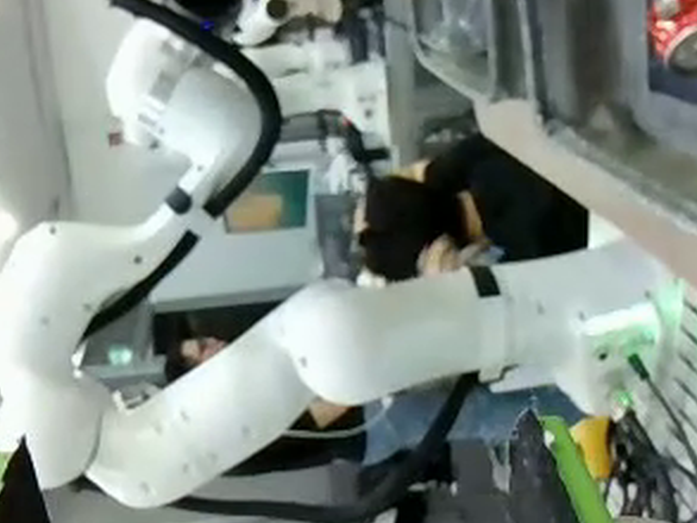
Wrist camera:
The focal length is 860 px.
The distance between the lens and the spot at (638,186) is 46 centimetres.
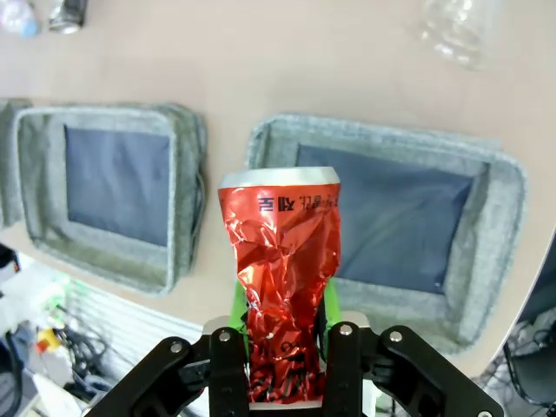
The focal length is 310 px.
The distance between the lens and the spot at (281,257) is 11 centimetres.
